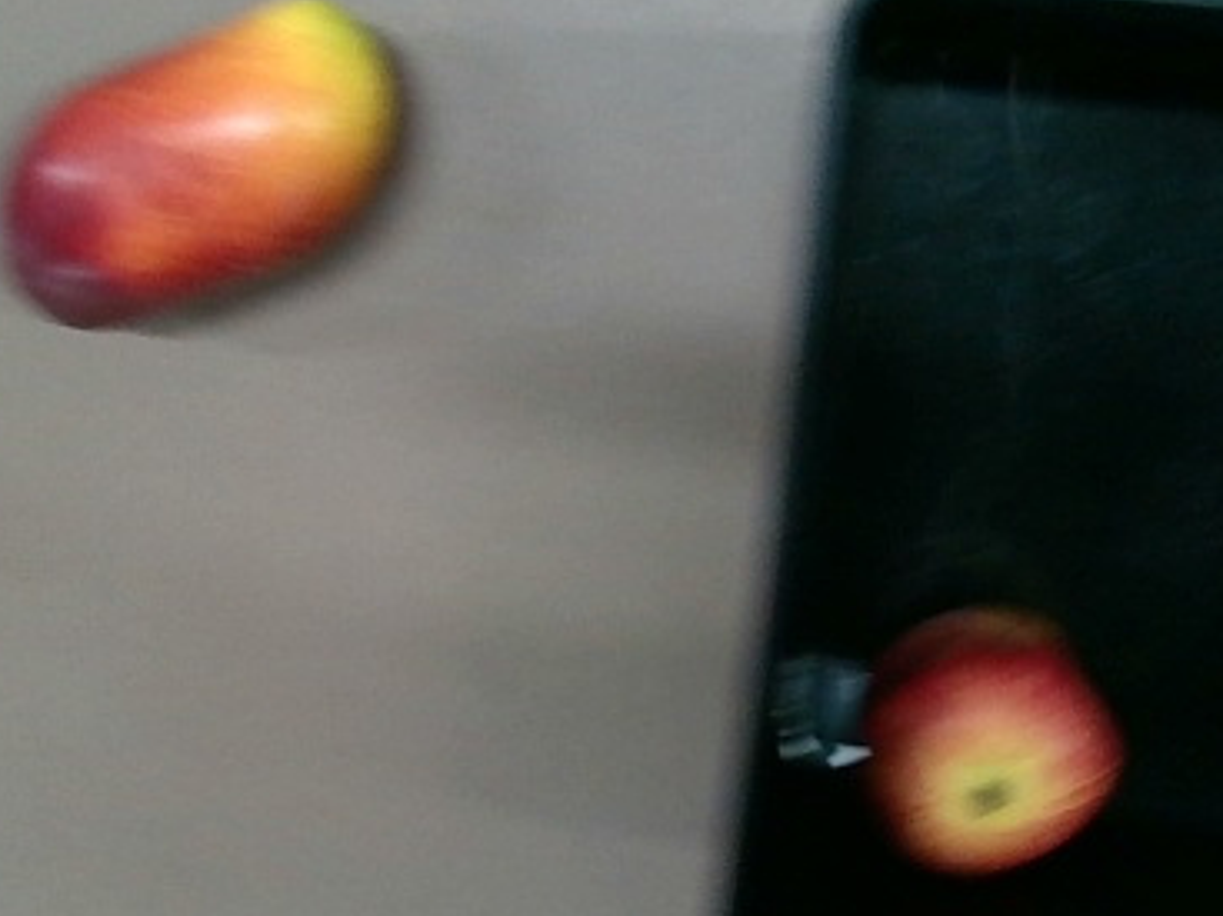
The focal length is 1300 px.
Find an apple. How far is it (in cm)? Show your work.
Location: (991, 737)
Endpoints: (924, 624), (1040, 857)
Apparent size = sqrt((1040 - 924)^2 + (857 - 624)^2) = 260 px
Real size: about 7.2 cm
Distance = focal length * real size / apparent size = 1300 * 7.2 / 260 = 36.0 cm
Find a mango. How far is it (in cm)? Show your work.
Location: (201, 158)
Endpoints: (5, 256), (399, 84)
Apparent size = sqrt((399 - 5)^2 + (256 - 84)^2) = 430 px
Real size: about 11.8 cm
Distance = focal length * real size / apparent size = 1300 * 11.8 / 430 = 35.7 cm
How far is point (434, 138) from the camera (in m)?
0.370
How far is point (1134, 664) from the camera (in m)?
0.394
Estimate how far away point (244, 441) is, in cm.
41.4
